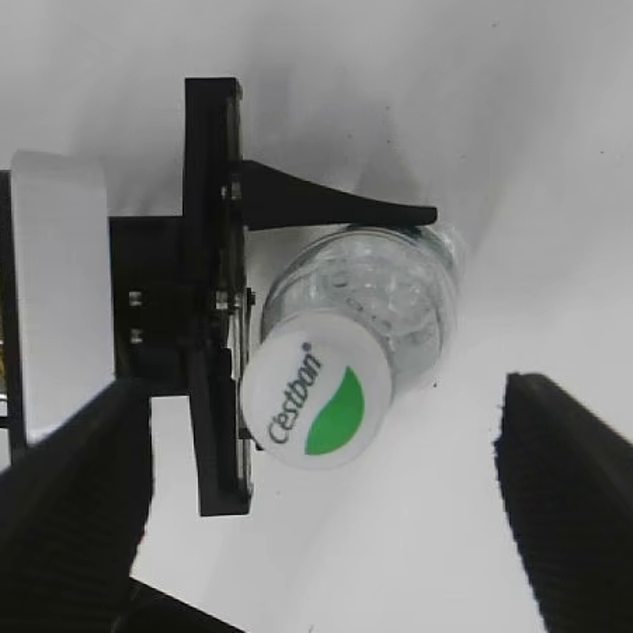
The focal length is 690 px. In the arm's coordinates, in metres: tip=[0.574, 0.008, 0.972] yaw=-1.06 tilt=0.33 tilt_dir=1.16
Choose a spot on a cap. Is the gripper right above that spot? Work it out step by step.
Cap: at (306, 395)
Spot straight below the gripper: (348, 388)
Offset right in the image ≈ -0.008 m
Offset up in the image ≈ -0.001 m
Image right, in the arm's axes = (cos(yaw), sin(yaw)) = (cos(-1.06), sin(-1.06)) = (0.489, -0.872)
Image up, in the arm's axes = (-sin(yaw), cos(yaw)) = (0.872, 0.489)
Move = offset right · image right + offset up · image up = -0.008 · (0.489, -0.872) + (-0.001) · (0.872, 0.489) = (-0.005, 0.006) m
Target = tip + move = (0.574, 0.008) + (-0.005, 0.006) = (0.569, 0.014) m
Distance to move = √((-0.005)² + 0.006²) = 0.008 m
Lined up (within 0.02 m)? 0.008 < 0.02, so yes
